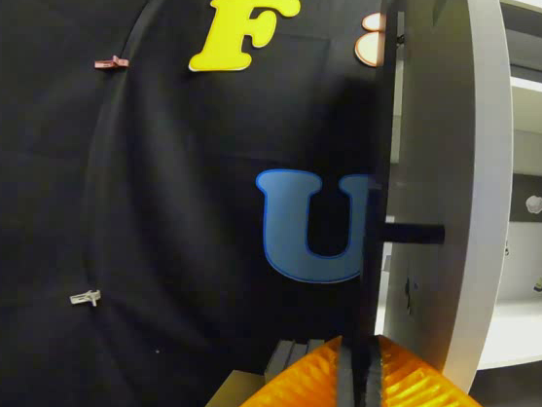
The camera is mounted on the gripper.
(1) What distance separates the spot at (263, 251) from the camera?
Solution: Approximately 50.1 cm.
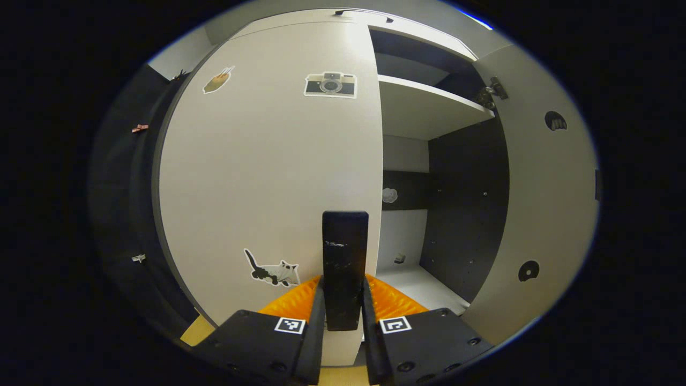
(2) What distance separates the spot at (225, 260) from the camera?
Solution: Approximately 13.6 cm.
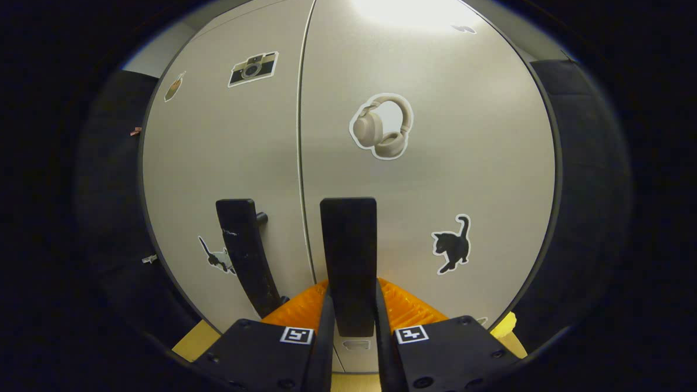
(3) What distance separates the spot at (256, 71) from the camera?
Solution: Approximately 11.3 cm.
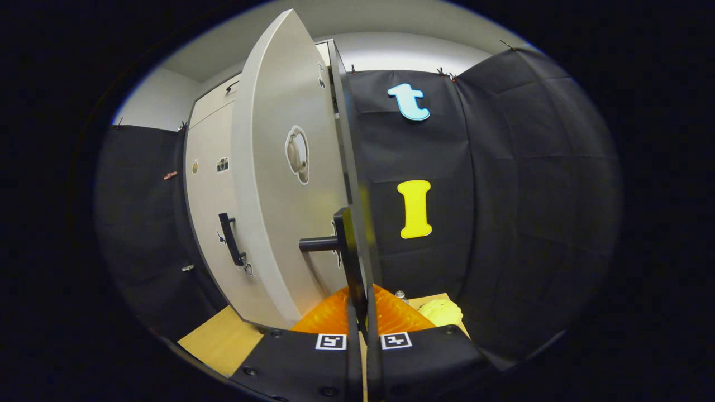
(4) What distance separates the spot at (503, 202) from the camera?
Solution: Approximately 64.1 cm.
